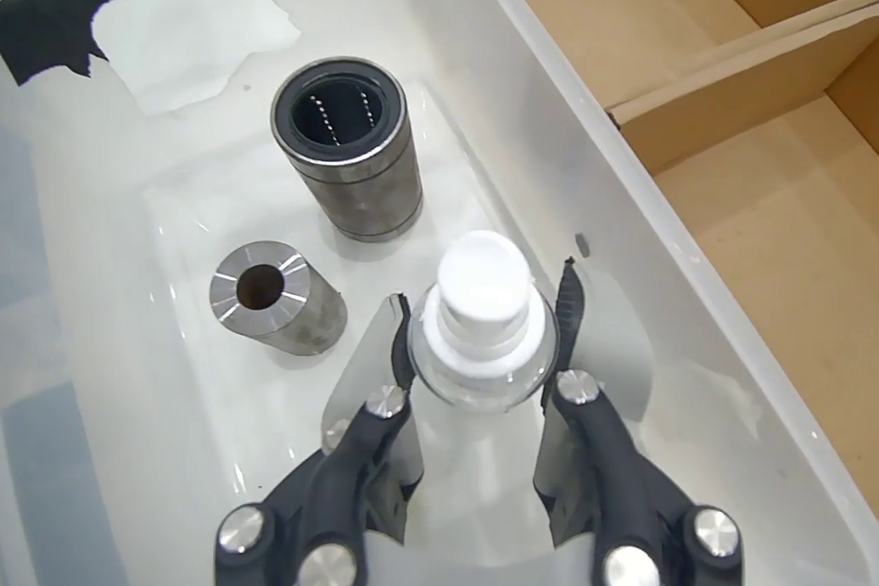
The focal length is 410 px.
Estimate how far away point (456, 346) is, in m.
0.091
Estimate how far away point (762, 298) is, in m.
0.210
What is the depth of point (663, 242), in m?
0.113
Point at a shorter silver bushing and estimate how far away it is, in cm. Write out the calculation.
Location: (268, 293)
Opposite edges: (264, 343), (297, 251)
Span in the image = sqrt((297 - 264)^2 + (343 - 251)^2) = 98 px
Real span: about 3.7 cm
Distance = focal length * real span / span in the image = 410 * 3.7 / 98 = 15.5 cm
